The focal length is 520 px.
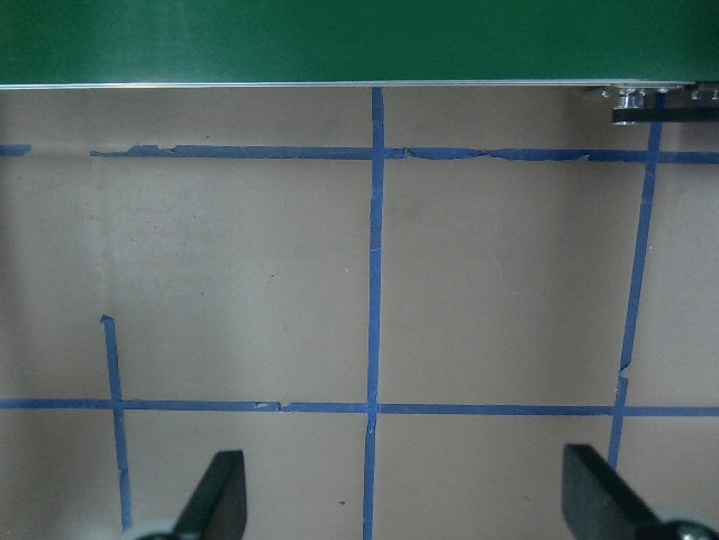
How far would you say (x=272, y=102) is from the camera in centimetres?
44.2

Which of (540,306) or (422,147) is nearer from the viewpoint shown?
(422,147)

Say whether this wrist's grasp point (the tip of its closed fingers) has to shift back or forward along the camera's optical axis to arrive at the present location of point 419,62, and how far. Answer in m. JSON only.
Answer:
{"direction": "forward", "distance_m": 0.207}

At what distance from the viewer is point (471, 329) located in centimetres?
48.5

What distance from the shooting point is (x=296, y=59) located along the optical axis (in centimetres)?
36.8

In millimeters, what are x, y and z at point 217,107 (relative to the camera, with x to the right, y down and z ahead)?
(-122, -138, 443)

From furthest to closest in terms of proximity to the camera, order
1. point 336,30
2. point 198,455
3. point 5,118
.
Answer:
1. point 198,455
2. point 5,118
3. point 336,30

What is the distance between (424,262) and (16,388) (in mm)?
408

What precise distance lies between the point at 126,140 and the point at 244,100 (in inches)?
4.25

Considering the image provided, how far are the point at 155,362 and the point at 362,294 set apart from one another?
207mm

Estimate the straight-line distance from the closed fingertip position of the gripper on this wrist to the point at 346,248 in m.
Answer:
0.32

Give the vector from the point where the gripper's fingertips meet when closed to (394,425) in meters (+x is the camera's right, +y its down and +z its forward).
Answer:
(0.020, 0.093, 0.347)

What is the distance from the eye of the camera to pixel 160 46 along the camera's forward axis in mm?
367

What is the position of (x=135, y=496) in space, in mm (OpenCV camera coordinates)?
(-229, 228, 526)

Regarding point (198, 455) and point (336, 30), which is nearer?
point (336, 30)

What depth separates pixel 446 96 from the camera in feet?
1.44

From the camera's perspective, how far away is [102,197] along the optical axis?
46.0 cm

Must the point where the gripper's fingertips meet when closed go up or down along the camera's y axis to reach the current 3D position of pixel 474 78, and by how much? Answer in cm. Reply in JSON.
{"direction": "up", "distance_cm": 19.3}

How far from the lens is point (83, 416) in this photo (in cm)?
50.7

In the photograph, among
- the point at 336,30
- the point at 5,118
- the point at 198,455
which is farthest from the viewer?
the point at 198,455

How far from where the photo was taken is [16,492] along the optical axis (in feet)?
1.72

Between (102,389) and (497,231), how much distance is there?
1.310ft

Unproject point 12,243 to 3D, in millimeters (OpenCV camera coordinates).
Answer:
(-314, -24, 469)

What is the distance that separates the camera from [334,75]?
37.0 centimetres

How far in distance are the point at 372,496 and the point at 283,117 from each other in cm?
37.3

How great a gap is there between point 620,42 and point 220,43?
0.919ft
